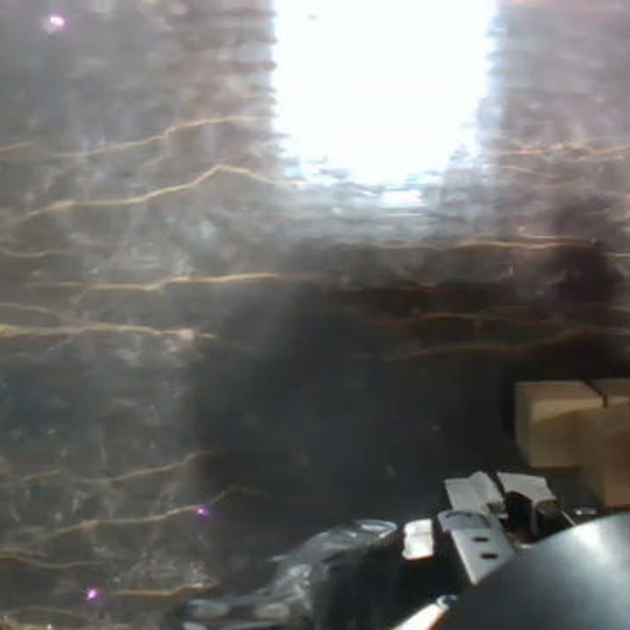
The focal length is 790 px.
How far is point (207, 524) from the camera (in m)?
0.37
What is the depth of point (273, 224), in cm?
34.4
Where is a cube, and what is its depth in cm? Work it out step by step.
Location: (552, 401)
Endpoints: (559, 382), (559, 466)
Size in pixels = 466 − 382 = 84 px
True size ≈ 3.7 cm
Depth = focal length × true size ÷ size in pixels = 790 × 3.7 ÷ 84 = 34.8 cm
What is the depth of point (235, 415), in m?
0.36
